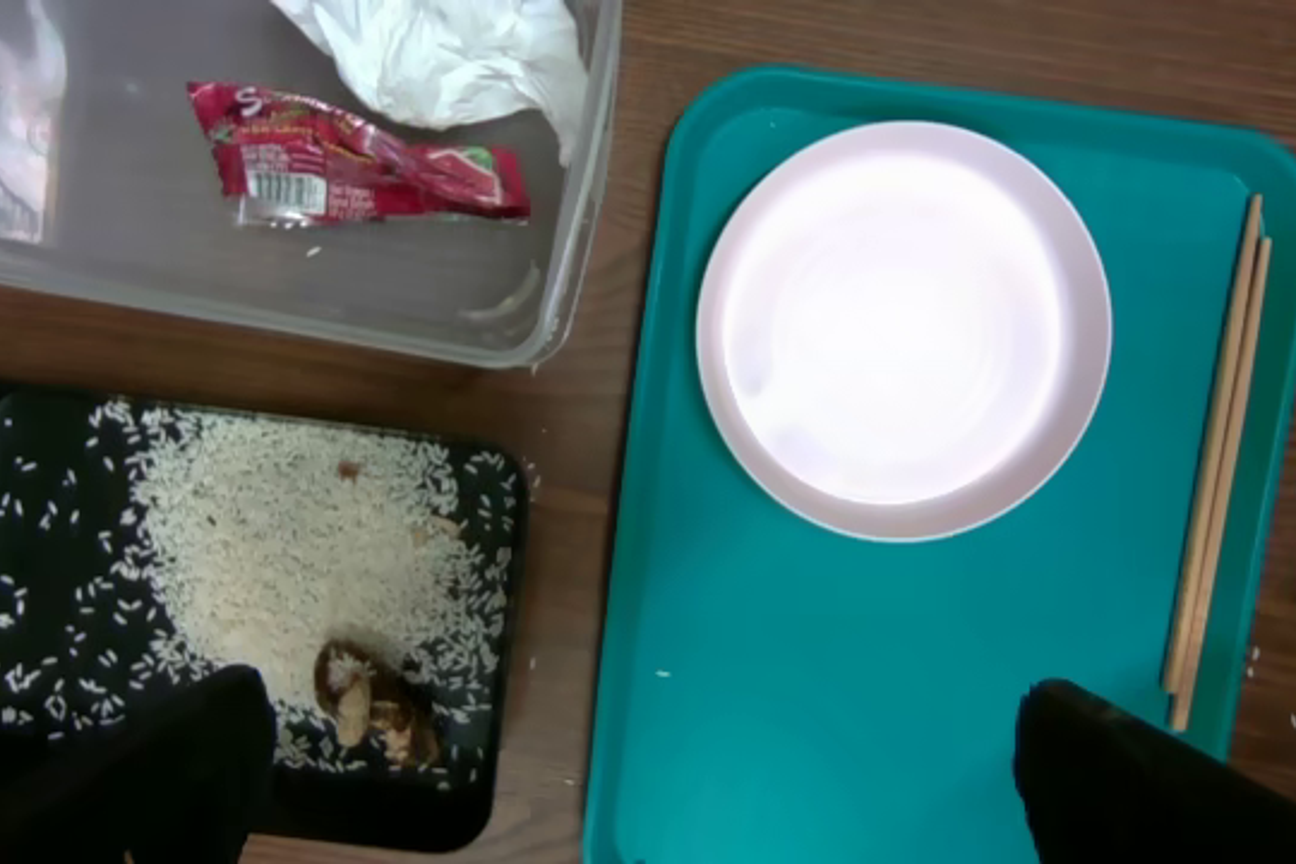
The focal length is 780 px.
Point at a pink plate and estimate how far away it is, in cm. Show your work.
Pixel: (908, 325)
Opposite edges: (904, 123), (904, 541)
Size in the image = 541 − 123 = 418 px
Physical size ≈ 19.0 cm
Depth = focal length × physical size ÷ size in the image = 780 × 19.0 ÷ 418 = 35.5 cm
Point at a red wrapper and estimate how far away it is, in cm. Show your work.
Pixel: (358, 157)
Opposite edges: (211, 152), (518, 169)
Size in the image = √((518 − 211)² + (169 − 152)²) = 307 px
Physical size ≈ 12.8 cm
Depth = focal length × physical size ÷ size in the image = 780 × 12.8 ÷ 307 = 32.5 cm
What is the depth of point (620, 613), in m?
0.371
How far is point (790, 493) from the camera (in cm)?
36.4
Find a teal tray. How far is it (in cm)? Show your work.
Pixel: (838, 673)
Opposite edges: (625, 456), (1264, 544)
Size in the image = √((1264 − 625)² + (544 − 456)²) = 645 px
Physical size ≈ 30.6 cm
Depth = focal length × physical size ÷ size in the image = 780 × 30.6 ÷ 645 = 37.0 cm
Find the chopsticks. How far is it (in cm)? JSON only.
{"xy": [1215, 457], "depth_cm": 37.2}
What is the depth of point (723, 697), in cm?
37.9
